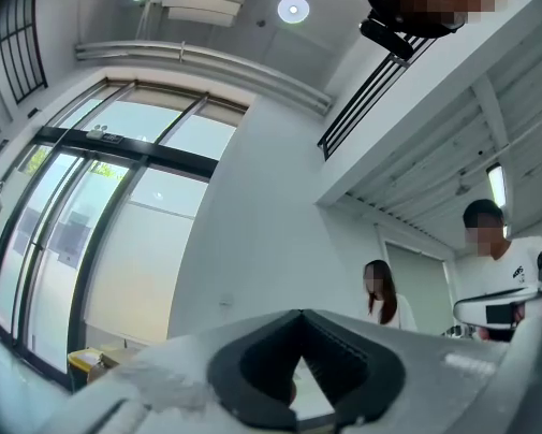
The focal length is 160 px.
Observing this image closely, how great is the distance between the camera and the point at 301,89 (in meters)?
2.763

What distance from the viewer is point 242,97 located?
2902mm

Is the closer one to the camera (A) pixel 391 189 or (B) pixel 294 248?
(B) pixel 294 248

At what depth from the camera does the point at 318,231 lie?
170.1cm

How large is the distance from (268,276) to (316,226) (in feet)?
2.555

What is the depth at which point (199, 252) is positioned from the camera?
4.030 ft

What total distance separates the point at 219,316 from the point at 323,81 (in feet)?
13.145

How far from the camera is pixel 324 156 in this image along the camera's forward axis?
2.330 metres

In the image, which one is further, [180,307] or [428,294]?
[428,294]

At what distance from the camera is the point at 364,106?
161.8 cm

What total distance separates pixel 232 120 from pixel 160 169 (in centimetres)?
165.6

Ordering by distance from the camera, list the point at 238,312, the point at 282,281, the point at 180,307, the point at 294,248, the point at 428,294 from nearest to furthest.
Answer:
the point at 180,307, the point at 238,312, the point at 282,281, the point at 294,248, the point at 428,294

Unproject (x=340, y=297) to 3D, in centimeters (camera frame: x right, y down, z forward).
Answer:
(68.0, 80.2, 140.2)

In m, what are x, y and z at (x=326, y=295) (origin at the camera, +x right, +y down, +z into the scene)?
(0.515, 0.752, 1.367)

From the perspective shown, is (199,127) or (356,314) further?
(199,127)

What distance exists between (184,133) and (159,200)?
1.229 metres

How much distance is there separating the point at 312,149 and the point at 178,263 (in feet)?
7.842

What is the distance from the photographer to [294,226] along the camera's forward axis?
163.7cm

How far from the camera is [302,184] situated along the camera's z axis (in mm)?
1974

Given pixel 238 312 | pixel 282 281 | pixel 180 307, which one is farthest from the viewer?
pixel 282 281

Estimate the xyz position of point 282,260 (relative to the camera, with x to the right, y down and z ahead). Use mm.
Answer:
(101, 391, 1415)

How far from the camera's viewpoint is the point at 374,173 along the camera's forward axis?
5.407ft

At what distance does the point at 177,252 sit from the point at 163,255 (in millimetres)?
137
